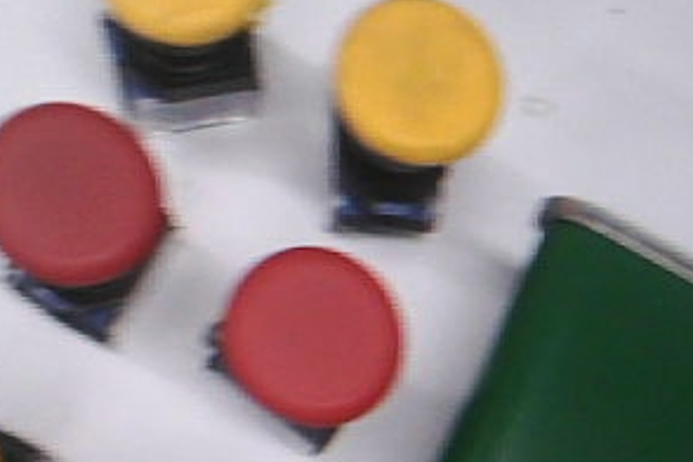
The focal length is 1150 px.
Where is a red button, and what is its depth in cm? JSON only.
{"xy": [64, 180], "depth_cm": 23.5}
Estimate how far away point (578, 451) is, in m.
0.255
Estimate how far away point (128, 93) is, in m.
0.295
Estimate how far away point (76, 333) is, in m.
0.304
